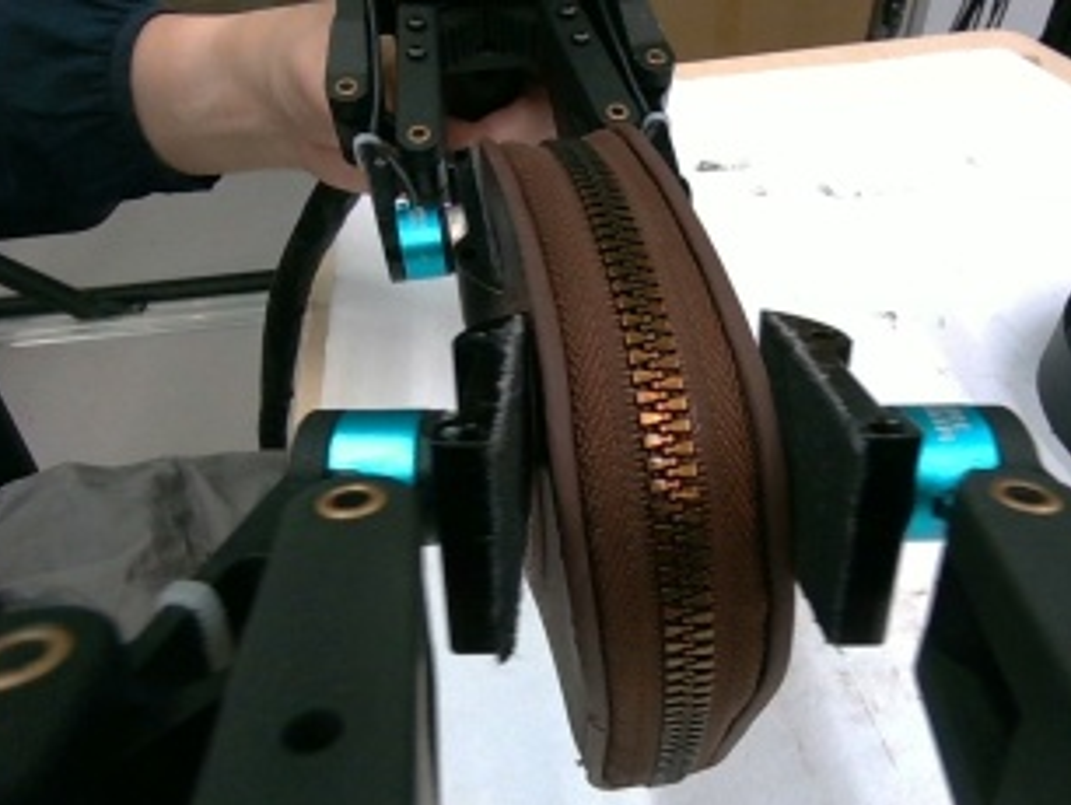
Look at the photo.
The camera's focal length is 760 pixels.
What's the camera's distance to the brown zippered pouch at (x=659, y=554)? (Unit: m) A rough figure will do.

I'd estimate 0.09 m.

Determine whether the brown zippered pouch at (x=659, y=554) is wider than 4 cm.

No.

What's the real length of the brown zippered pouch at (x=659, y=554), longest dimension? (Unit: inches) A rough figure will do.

Roughly 4 in at its longest.

